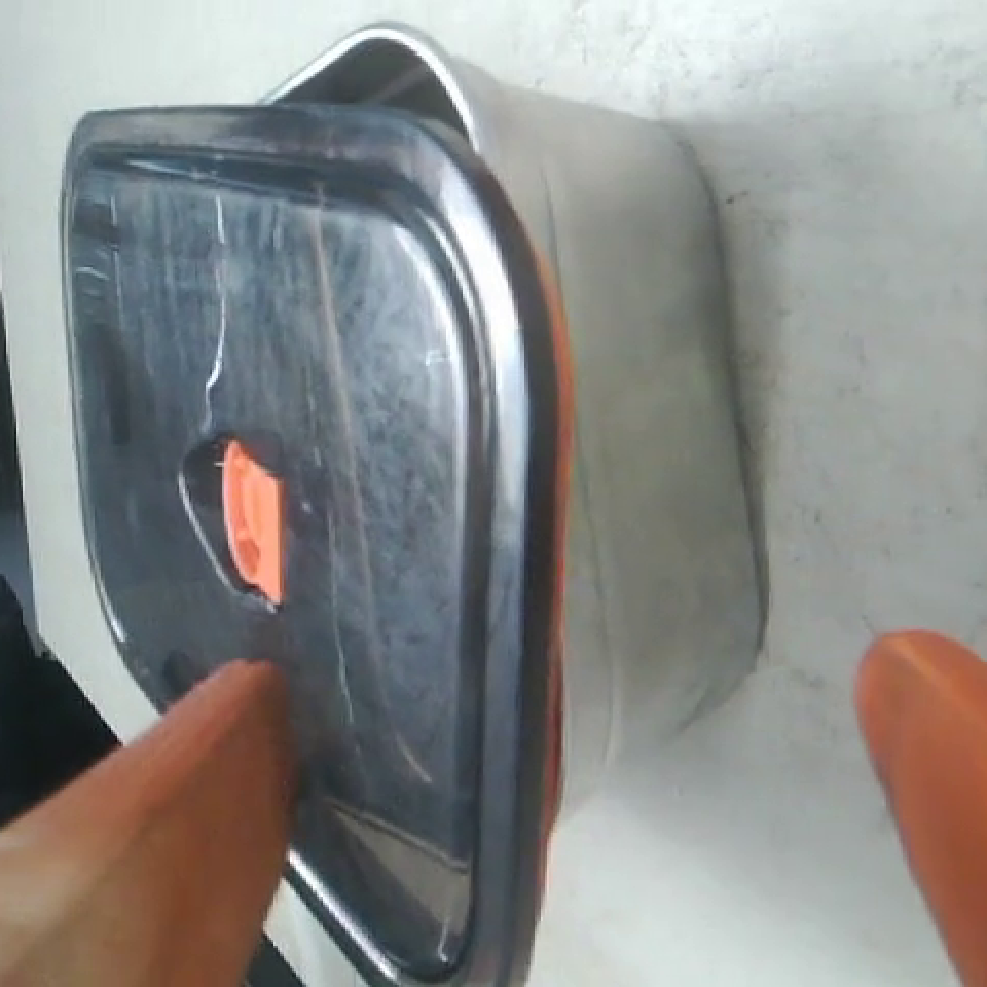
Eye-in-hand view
The distance separating the lid from the fingertips is 4.4 centimeters.
